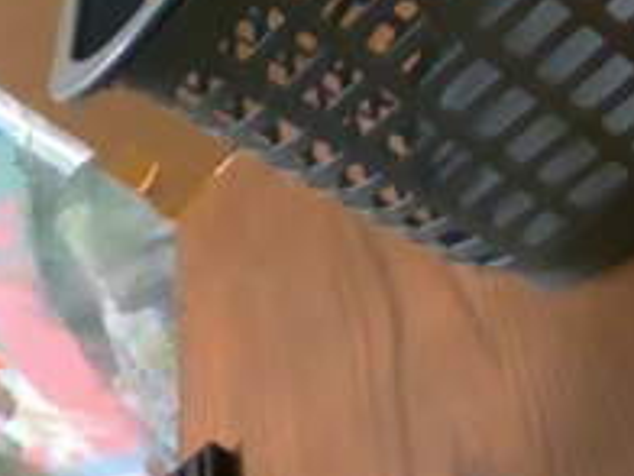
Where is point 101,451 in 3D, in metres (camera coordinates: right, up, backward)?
(-0.256, -0.255, -1.233)

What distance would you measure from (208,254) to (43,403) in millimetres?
376

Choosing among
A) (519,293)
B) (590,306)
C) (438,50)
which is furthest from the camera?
(519,293)

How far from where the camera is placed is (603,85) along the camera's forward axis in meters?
0.489

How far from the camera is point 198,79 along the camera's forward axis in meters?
0.455

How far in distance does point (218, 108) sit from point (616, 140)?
0.588 ft

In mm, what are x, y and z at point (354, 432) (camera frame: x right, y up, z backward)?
(19, -116, -651)

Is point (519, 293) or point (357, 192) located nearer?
point (357, 192)

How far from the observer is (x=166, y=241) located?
1.080m

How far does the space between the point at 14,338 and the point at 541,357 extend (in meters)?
0.718

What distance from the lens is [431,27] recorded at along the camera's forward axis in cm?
45.3

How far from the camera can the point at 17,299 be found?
1107 millimetres

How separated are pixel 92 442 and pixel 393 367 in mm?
667

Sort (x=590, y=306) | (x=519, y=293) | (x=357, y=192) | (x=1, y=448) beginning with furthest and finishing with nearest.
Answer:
(x=1, y=448) → (x=519, y=293) → (x=590, y=306) → (x=357, y=192)

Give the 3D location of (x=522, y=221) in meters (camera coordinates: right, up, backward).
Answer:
(0.093, 0.008, -0.532)

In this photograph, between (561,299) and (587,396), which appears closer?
(587,396)

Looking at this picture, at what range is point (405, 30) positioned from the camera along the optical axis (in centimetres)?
45.5

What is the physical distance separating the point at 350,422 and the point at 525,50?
0.276 metres

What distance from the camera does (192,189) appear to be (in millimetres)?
1032

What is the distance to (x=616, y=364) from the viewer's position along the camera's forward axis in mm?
536

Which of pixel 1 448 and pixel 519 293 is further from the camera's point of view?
pixel 1 448

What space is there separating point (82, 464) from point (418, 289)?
701 millimetres

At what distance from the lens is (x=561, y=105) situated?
19.26 inches
